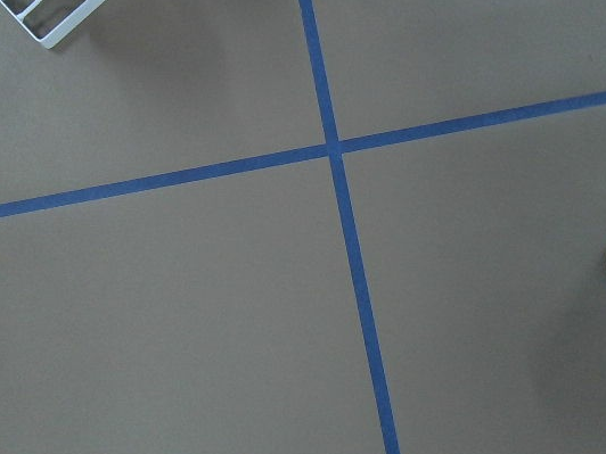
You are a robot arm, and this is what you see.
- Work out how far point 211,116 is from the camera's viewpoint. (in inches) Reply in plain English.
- From the viewpoint of this photo, point 211,116 is 16.1 inches away.
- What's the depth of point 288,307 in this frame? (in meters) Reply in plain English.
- The camera is separated from point 288,307 by 0.399 meters.
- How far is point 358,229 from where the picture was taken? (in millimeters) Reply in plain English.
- From where the picture was taken, point 358,229 is about 402 millimeters away.
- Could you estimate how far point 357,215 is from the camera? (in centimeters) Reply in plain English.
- Relative to the camera, point 357,215 sits at a depth of 40.2 centimeters.
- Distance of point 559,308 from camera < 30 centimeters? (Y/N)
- N
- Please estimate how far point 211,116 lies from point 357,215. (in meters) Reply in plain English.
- From point 211,116 to point 357,215 it is 0.136 meters.
